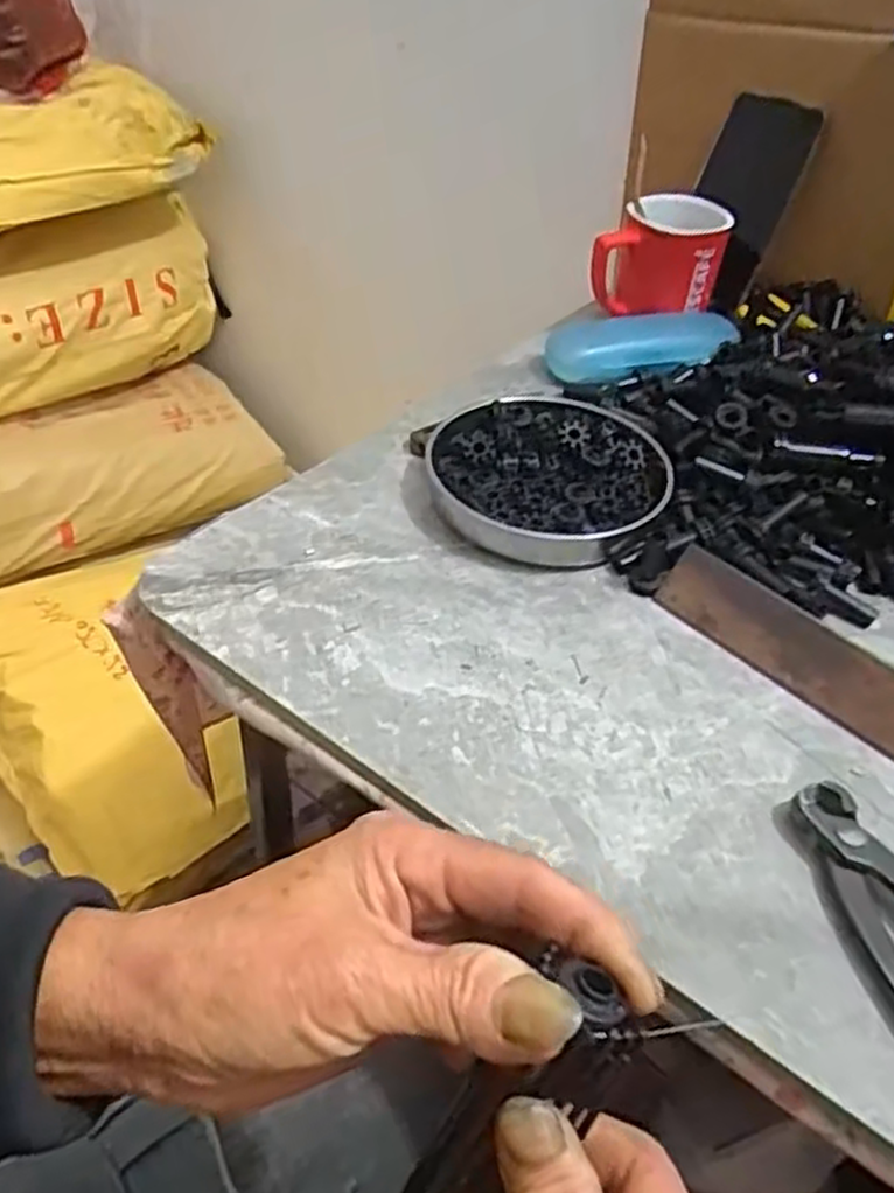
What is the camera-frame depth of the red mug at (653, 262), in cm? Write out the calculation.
Edge pixels: (591, 254), (725, 254)
True size across the line of sight ≈ 10.0 cm
Apparent size = 725 − 591 = 134 px
Focal length ≈ 890 px
Distance from the camera = focal length × true size / apparent size = 890 × 10.0 / 134 = 66.4 cm
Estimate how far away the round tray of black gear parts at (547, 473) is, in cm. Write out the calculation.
Edge pixels: (427, 482), (673, 482)
True size across the line of sight ≈ 14.4 cm
Apparent size = 673 − 427 = 246 px
Distance from the camera = focal length × true size / apparent size = 890 × 14.4 / 246 = 52.1 cm
